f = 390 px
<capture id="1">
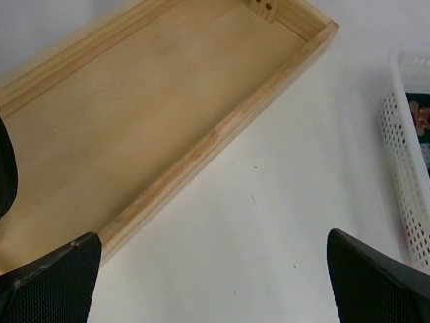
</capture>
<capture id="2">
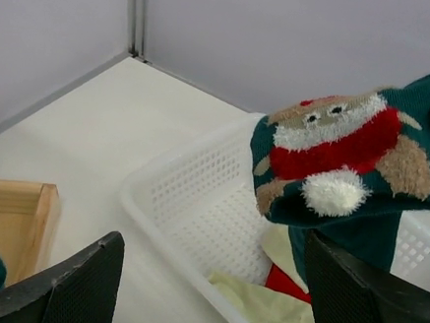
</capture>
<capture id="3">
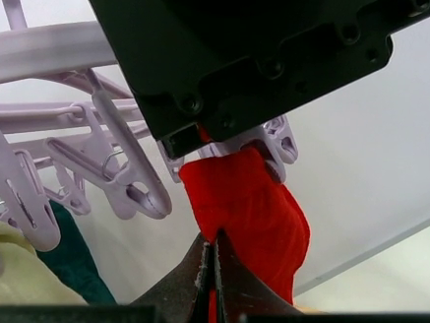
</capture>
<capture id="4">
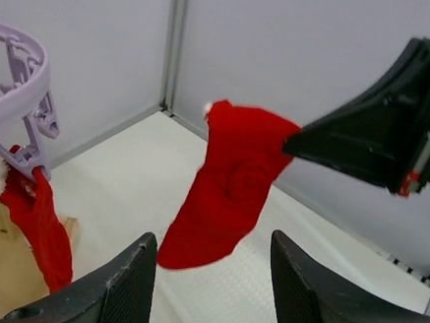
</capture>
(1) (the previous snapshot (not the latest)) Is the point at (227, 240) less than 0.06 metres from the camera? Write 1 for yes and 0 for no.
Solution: 0
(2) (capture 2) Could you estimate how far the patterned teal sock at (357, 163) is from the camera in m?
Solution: Around 0.138 metres.
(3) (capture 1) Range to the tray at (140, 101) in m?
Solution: 0.525 metres or so.
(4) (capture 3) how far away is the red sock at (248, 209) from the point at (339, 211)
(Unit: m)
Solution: It comes to 0.540 metres.
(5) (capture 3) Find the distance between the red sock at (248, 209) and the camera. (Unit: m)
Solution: Roughly 0.158 metres from the viewpoint.
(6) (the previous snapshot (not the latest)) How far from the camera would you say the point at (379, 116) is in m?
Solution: The camera is 0.632 metres from the point at (379, 116).
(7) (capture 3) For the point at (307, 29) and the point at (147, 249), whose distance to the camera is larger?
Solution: The point at (147, 249) is further away.
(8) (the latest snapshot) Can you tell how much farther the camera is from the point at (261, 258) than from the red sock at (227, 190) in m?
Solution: The point at (261, 258) is 0.373 metres farther back.
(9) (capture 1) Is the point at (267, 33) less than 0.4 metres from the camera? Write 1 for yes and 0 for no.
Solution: 0
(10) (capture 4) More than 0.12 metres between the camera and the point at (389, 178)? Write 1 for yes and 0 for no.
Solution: 1
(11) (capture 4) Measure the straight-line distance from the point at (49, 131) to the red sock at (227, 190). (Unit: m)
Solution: Close to 0.160 metres.
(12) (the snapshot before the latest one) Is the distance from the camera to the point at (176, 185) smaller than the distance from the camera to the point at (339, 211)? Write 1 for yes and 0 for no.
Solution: 1
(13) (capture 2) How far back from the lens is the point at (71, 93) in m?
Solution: 0.701 metres, roughly.
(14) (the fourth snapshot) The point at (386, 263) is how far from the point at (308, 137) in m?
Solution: About 0.561 metres.
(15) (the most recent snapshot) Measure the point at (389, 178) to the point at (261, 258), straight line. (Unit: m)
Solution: Best guess: 0.434 metres.
